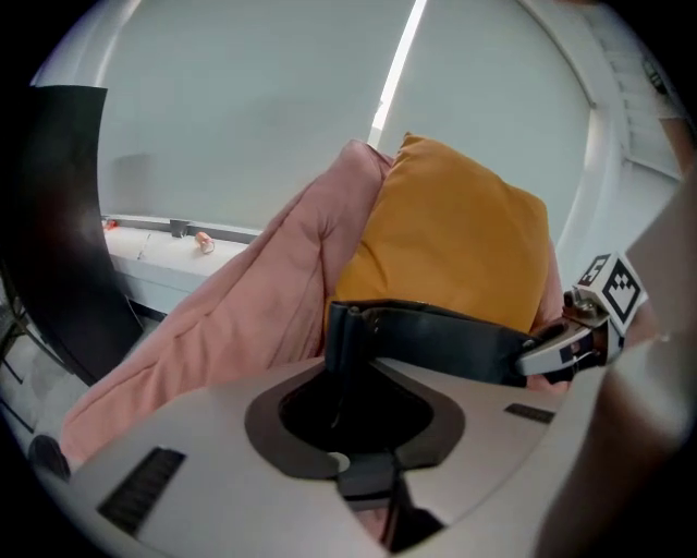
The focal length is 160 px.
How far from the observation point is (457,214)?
0.22 m

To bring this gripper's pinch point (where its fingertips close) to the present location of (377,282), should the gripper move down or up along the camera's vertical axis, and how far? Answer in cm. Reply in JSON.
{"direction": "up", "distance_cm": 4.5}

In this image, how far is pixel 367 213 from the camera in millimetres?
335

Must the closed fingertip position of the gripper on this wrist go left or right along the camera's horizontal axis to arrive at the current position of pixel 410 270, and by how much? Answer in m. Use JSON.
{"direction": "right", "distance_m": 0.081}

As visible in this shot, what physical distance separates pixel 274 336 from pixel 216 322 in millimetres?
68

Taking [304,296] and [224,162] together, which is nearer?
[304,296]

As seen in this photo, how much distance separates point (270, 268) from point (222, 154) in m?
0.62

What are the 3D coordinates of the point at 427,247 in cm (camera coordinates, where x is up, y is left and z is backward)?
(4.4, -11.7, -23.1)

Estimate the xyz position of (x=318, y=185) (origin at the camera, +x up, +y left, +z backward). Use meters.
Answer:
(0.177, 0.060, -0.292)

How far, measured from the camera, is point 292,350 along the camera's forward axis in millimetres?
199

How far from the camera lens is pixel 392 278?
0.24 meters

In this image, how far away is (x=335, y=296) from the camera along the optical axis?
0.28m

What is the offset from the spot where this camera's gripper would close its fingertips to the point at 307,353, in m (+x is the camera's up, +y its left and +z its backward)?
(-0.063, 0.072, -0.121)

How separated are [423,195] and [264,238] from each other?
0.26 m

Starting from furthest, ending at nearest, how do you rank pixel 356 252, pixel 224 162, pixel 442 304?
pixel 224 162 → pixel 356 252 → pixel 442 304

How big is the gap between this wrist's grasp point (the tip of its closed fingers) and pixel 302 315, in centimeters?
13.8

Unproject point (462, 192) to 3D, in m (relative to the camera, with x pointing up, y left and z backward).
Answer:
(0.141, -0.186, -0.223)

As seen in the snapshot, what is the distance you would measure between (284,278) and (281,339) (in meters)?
0.08

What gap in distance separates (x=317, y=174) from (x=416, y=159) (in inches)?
15.50

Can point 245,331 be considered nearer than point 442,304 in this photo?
Yes

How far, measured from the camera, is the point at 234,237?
2.184ft

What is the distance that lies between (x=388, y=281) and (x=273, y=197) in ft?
1.86

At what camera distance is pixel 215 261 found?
0.54m

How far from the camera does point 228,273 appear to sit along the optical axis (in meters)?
0.18

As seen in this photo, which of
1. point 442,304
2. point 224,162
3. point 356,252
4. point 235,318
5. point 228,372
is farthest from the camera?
point 224,162

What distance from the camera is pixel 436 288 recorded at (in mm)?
222

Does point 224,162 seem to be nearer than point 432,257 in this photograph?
No
